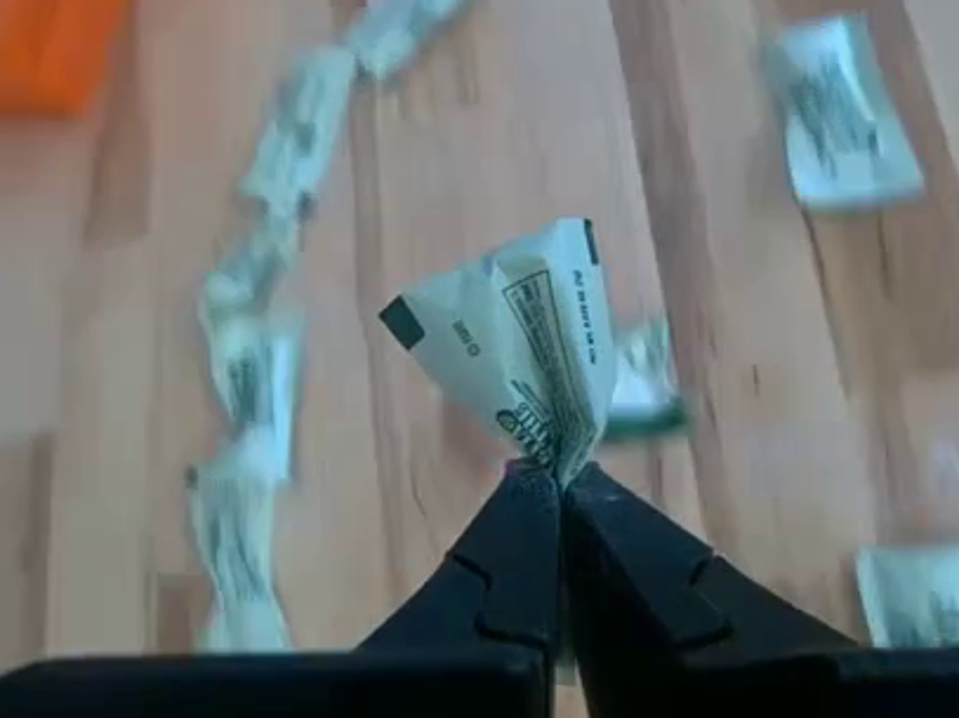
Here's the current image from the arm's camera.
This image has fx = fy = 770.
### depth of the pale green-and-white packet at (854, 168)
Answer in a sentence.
The pale green-and-white packet at (854, 168) sits about 0.222 meters away.

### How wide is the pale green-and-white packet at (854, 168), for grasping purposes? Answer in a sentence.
I'd say 0.031 meters.

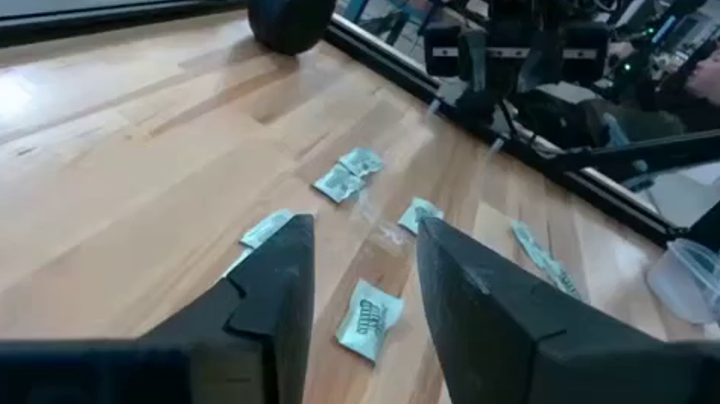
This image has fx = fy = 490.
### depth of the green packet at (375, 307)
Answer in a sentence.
The green packet at (375, 307) sits about 0.332 meters away.

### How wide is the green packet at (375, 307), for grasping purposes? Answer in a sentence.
I'd say 0.028 meters.

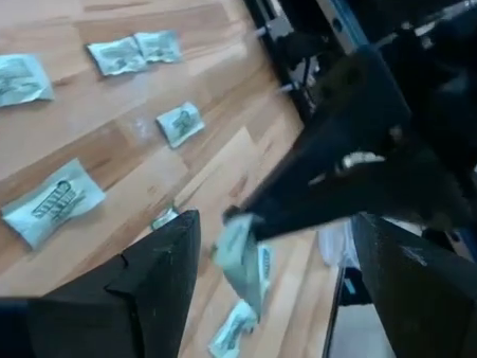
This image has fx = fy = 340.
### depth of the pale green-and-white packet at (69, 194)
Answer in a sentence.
The pale green-and-white packet at (69, 194) sits about 0.232 meters away.

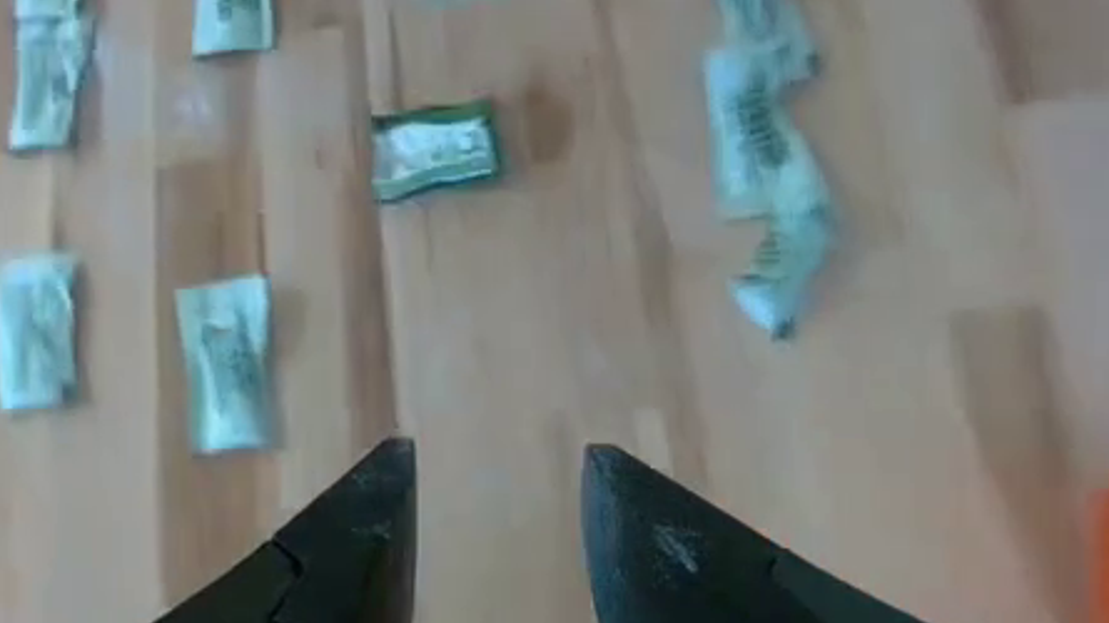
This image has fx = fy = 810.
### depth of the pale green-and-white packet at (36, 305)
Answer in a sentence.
The pale green-and-white packet at (36, 305) sits about 0.304 meters away.

